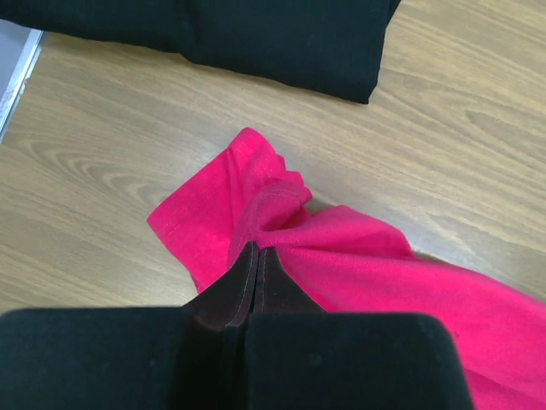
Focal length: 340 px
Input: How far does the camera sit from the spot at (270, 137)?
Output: 0.283 m
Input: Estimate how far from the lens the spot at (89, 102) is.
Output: 0.280 m
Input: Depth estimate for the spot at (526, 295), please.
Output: 0.289 m
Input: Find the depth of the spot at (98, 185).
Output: 0.281 m
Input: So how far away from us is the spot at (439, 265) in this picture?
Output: 0.288 m
